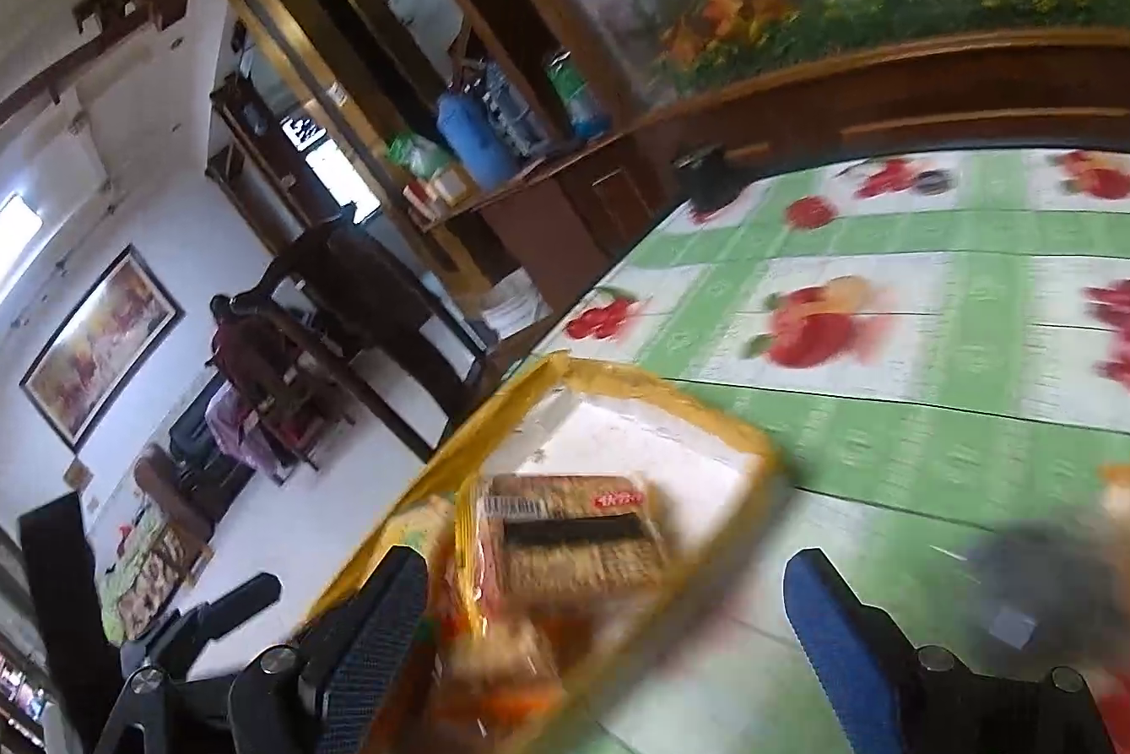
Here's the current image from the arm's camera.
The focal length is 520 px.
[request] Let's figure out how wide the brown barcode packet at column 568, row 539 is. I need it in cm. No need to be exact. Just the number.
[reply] 7
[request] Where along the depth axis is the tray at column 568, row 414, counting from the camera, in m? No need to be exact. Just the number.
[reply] 0.34
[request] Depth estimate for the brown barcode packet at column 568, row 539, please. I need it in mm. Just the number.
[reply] 202
